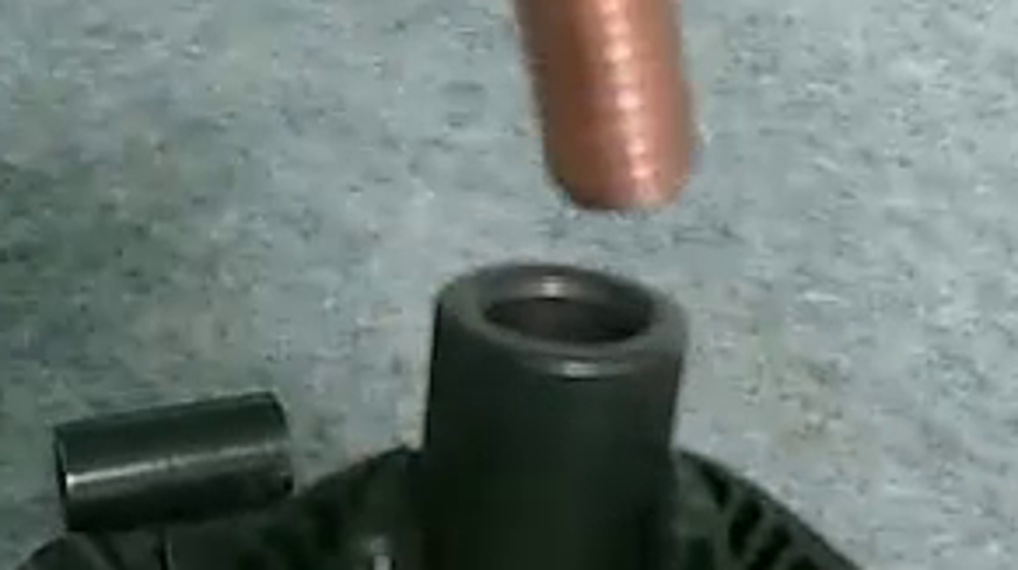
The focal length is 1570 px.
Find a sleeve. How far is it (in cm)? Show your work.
Position in the image: (554, 407)
Edges: (418, 513), (672, 534)
Size in pixels = √((672 - 418)² + (534 - 513)²) = 255 px
Actual size ≈ 1.9 cm
Depth = focal length × actual size / size in pixels = 1570 × 1.9 / 255 = 11.7 cm
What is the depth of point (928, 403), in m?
0.296
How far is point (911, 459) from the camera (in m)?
0.283
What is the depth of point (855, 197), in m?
0.343
